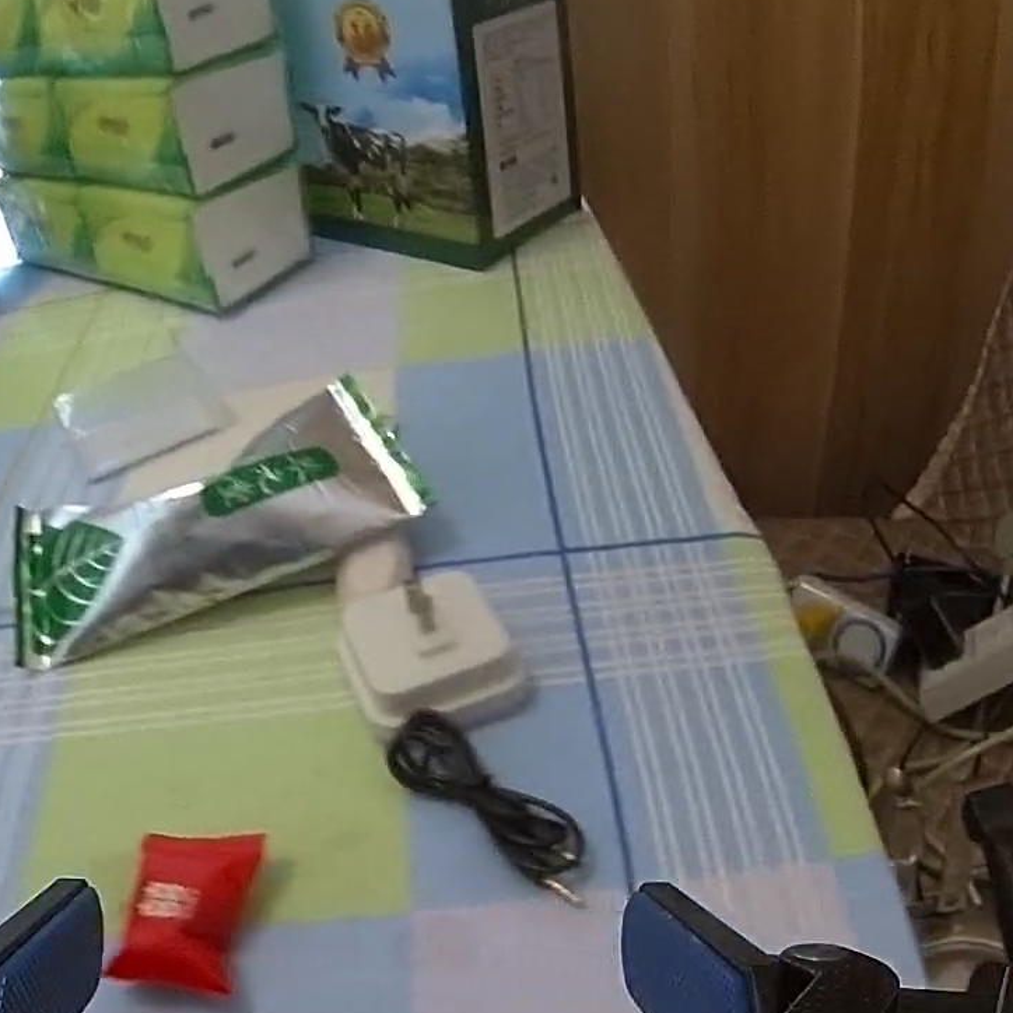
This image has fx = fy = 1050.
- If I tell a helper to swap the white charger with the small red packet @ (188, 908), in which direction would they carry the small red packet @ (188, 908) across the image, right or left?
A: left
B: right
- B
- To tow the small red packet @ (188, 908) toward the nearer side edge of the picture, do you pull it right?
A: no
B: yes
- A
